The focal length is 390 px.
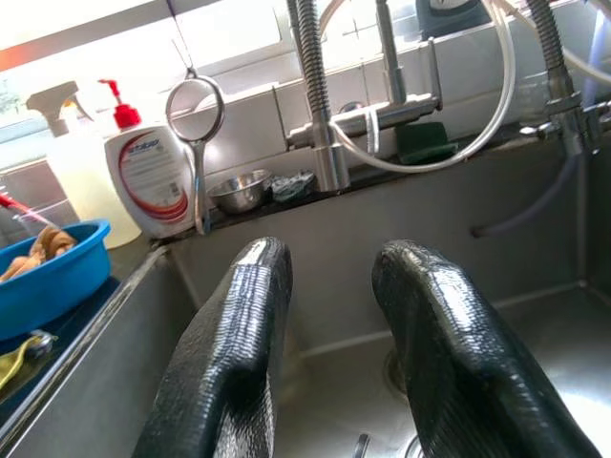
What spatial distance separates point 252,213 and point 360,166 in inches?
5.77

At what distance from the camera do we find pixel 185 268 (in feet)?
1.63

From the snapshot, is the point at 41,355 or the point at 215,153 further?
the point at 215,153

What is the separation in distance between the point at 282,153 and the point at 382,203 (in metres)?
0.15

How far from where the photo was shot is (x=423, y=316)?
0.07 metres

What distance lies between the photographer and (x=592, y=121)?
1.059 feet

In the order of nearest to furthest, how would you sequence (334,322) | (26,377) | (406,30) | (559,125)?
(26,377)
(559,125)
(406,30)
(334,322)

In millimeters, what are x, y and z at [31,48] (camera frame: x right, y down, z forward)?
(-345, -228, 471)

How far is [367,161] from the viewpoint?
441 mm

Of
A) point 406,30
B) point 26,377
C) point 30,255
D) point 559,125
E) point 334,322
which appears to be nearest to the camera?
point 26,377

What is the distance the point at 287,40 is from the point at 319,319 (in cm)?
39.7

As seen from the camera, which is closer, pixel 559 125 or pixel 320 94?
pixel 320 94

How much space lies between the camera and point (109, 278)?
40.8 cm

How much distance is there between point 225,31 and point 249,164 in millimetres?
194

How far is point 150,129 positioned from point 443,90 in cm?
36.2

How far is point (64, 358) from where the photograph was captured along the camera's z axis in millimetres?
284

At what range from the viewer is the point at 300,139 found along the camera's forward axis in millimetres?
462

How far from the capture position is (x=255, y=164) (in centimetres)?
51.3

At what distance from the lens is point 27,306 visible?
320 millimetres

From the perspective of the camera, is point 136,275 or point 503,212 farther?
point 503,212

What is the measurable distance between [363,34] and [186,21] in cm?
23.4

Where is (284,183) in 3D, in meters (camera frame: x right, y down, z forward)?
(-0.030, -0.059, 0.482)

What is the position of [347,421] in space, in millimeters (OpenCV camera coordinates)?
(46, 223, 443)
